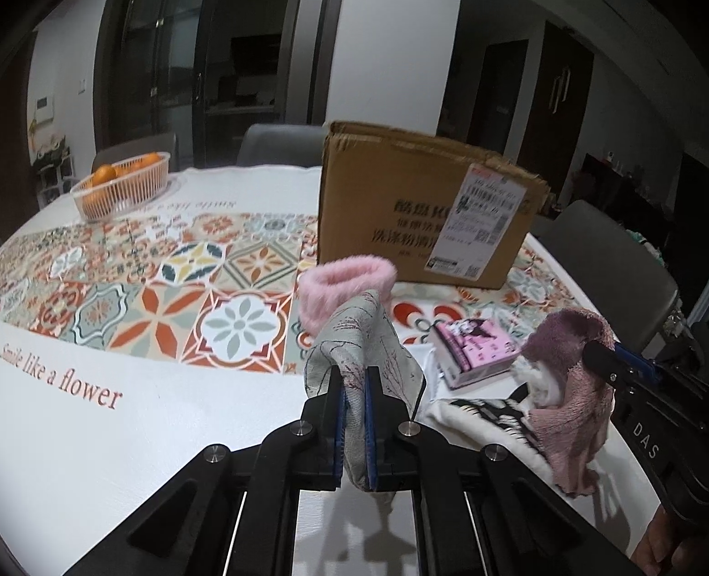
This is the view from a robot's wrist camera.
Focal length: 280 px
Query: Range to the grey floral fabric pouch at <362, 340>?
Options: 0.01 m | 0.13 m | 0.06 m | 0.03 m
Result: 0.13 m
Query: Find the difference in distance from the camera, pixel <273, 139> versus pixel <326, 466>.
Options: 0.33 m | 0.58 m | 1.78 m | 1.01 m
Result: 0.58 m
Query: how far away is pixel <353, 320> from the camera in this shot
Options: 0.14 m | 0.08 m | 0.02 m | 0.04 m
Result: 0.14 m
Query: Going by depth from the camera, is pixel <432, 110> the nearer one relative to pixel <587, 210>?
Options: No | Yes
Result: No
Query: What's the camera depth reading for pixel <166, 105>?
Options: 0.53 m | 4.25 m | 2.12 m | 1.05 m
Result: 2.12 m
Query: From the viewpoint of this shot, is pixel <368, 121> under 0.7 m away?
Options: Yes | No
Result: No
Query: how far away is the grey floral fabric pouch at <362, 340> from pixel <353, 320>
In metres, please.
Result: 0.01 m
